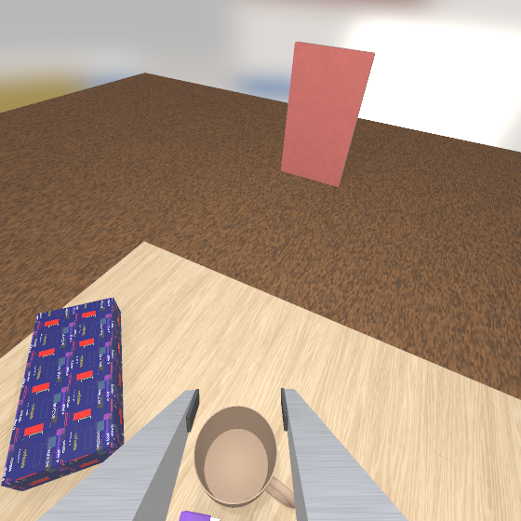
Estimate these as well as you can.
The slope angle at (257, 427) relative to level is 86 deg.
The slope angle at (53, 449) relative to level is 0 deg.
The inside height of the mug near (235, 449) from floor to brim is 82 mm.
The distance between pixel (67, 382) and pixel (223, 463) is 254 mm.
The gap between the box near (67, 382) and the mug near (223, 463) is 109 mm.
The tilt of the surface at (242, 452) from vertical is 90 deg.
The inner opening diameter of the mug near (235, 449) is 96 mm.
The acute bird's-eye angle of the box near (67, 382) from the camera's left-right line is 70 deg.
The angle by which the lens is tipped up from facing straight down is 45 deg.
